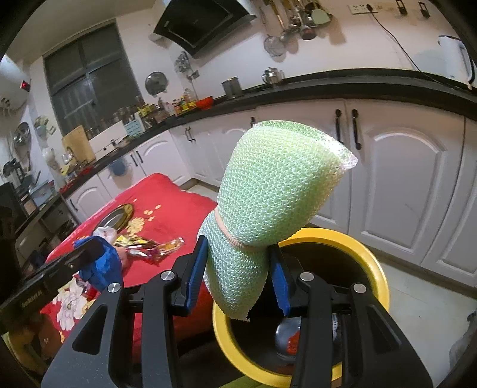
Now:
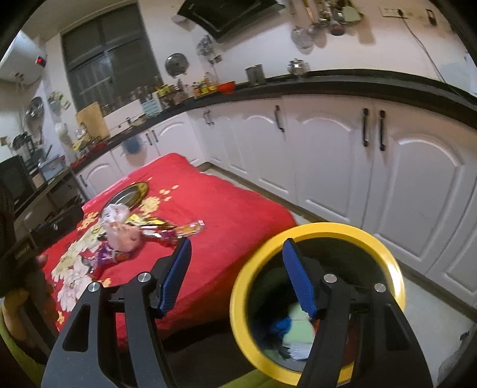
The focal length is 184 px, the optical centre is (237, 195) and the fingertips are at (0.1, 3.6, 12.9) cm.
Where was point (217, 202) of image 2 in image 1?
[197, 218]
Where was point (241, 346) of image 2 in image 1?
[228, 356]
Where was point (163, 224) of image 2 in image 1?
[147, 243]
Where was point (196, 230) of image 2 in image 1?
[177, 246]
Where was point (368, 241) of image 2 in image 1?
[348, 243]
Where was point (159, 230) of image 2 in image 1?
[143, 249]
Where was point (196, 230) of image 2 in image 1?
[176, 246]
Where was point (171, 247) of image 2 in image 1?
[154, 264]
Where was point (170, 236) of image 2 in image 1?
[153, 254]
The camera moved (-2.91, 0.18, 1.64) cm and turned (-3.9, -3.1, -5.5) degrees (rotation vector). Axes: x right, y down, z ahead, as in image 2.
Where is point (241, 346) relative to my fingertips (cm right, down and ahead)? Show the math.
Same point in image 1: (228, 356)
Lens distortion: too large to triangulate
Estimated depth: about 17.9 cm
Right of the camera: about 0.6 cm
Down from the camera: about 19.7 cm
Offset = (right, down, depth) - fingertips = (0.6, 19.7, 17.9) - (0.1, 3.6, 12.9) = (0.5, 16.1, 5.0) cm
Between the fingers? no
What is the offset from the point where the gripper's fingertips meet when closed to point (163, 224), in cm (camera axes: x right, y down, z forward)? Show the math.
Same point in image 1: (147, 243)
Lens distortion: too large to triangulate
Estimated depth: about 33.1 cm
Right of the camera: about -14.2 cm
Down from the camera: about 5.5 cm
Offset = (right, down, depth) - fingertips = (-14.2, 5.5, 33.1) - (0.1, 3.6, 12.9) = (-14.3, 1.9, 20.2) cm
Between the fingers? no
